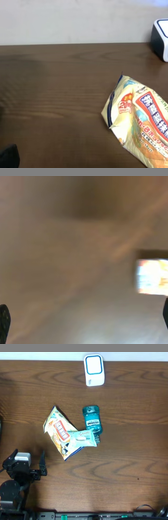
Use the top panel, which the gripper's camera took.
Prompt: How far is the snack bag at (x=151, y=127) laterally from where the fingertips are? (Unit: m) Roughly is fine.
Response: 0.07 m to the right.

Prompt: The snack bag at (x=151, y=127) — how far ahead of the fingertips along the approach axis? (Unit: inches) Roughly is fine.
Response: 5 in.

